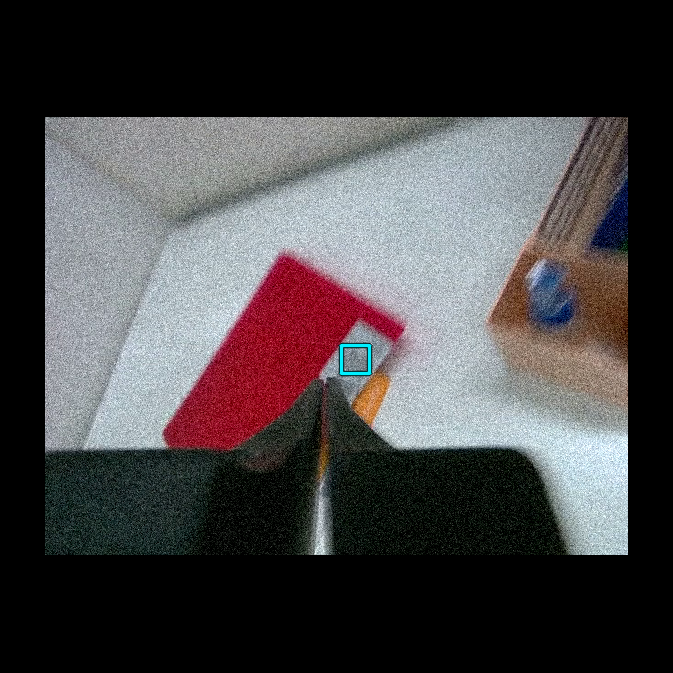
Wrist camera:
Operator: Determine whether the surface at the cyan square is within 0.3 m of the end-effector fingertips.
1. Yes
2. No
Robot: 1.
